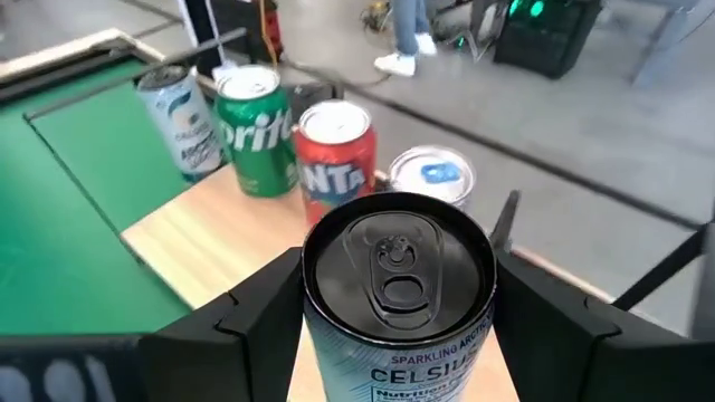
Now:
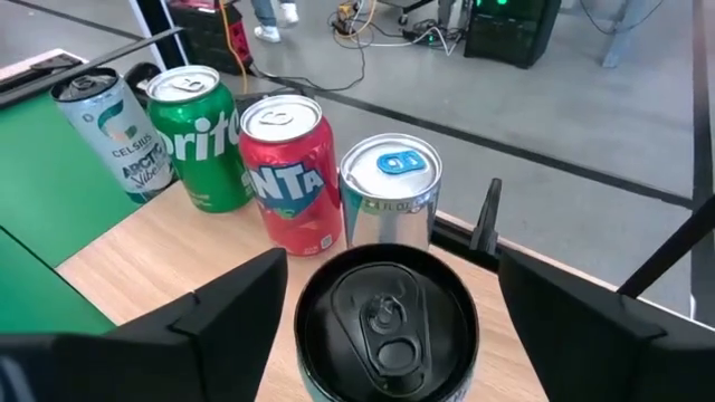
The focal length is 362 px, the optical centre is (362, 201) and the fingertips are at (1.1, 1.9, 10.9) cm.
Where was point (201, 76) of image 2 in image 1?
[264, 79]
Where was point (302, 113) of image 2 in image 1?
[353, 119]
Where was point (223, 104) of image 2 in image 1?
[281, 104]
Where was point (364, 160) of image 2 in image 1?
[408, 168]
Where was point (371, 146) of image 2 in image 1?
[415, 156]
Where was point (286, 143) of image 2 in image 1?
[338, 145]
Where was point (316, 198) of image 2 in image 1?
[357, 193]
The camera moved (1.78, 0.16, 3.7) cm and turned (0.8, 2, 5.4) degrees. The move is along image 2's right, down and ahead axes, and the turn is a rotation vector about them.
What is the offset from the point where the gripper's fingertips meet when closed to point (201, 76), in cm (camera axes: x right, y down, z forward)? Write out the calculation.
Match in image 1: (264, 79)
Lens distortion: small
Corrected for the turn = (264, 79) rotated by (-0.8, -2, -5.4) degrees = (240, 94)
Shift in x = 240 - 201 = 39 px
Pixels from centre = 240 - 362 = -122 px
Depth = (focal length * move right - pixels from centre * move ahead) / shift = (362 * 1.78 - (-122) * 3.7) / 39 = (644.36 - (-451.4)) / 39 = 1095.76 / 39 = 28.1 cm
Right of the camera: about -12.7 cm
Down from the camera: about -9.9 cm
From the fingertips = (right, down, depth) - fingertips = (-12.7, -9.9, 28.1) - (1.1, 1.9, 10.9) = (-13.8, -11.8, 17.2) cm
Between the fingers? no
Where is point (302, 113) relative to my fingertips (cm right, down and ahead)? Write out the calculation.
Match in image 1: (353, 119)
Lens distortion: small
Corrected for the turn = (353, 119) rotated by (-0.8, -2, -5.4) degrees = (333, 126)
Shift in x = 333 - 302 = 31 px
Pixels from centre = 333 - 362 = -29 px
Depth = (focal length * move right - pixels from centre * move ahead) / shift = (362 * 1.78 - (-29) * 3.7) / 31 = (644.36 - (-107.3)) / 31 = 751.66 / 31 = 24.2 cm
Right of the camera = (x - centre x) * depth / focal length = (302 - 362) * 24.2 / 362 = -4.0 cm
Down from the camera = (y - centre y) * depth / focal length = (113 - 201) * 24.2 / 362 = -5.9 cm
From the fingertips = (right, down, depth) - fingertips = (-4.0, -5.9, 24.2) - (1.1, 1.9, 10.9) = (-5.1, -7.8, 13.3) cm
Between the fingers? no
